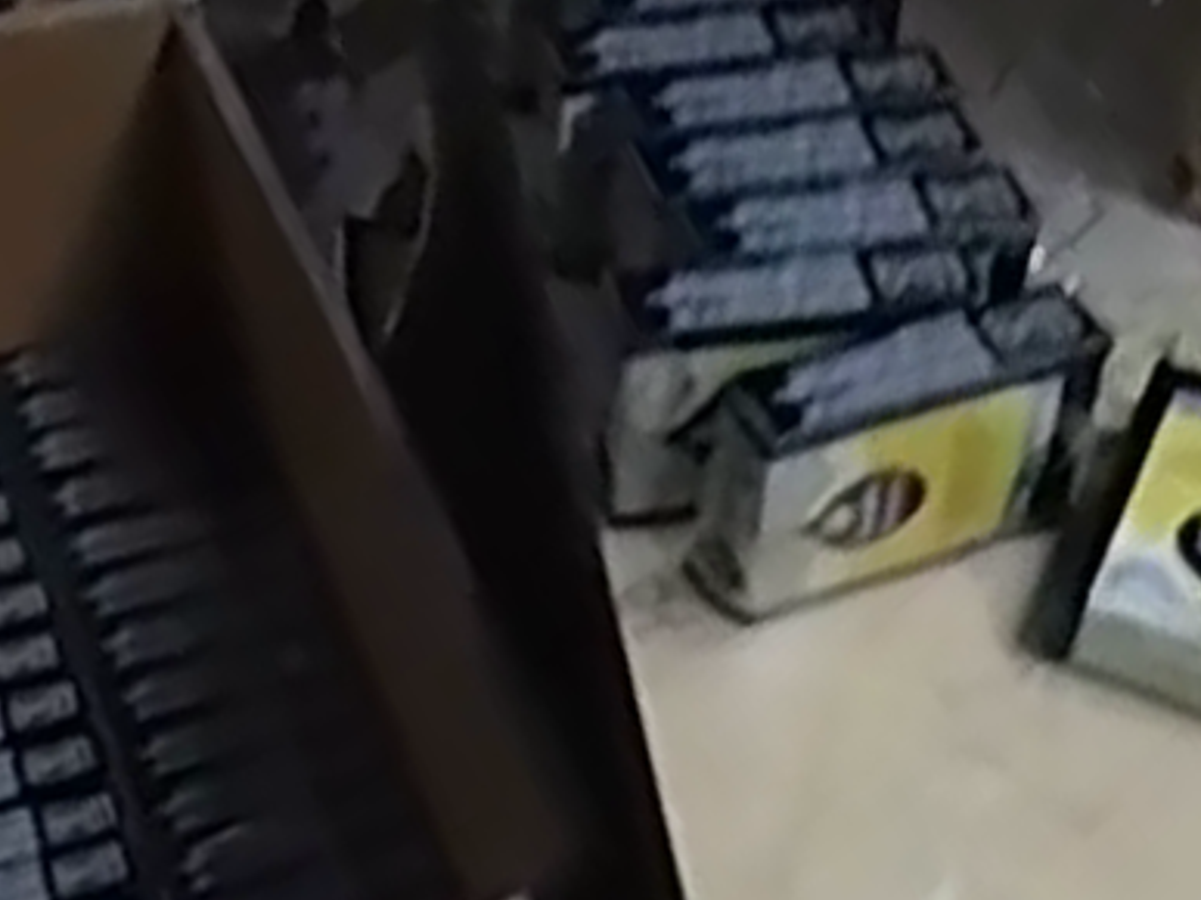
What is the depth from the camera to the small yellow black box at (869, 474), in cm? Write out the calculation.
Edge pixels: (693, 522), (1098, 382)
Physical size across the line of sight ≈ 8.3 cm
Size in pixels = sqrt((1098 - 693)^2 + (522 - 382)^2) = 429 px
Focal length ≈ 2390 px
Distance = focal length * physical size / size in pixels = 2390 * 8.3 / 429 = 46.2 cm
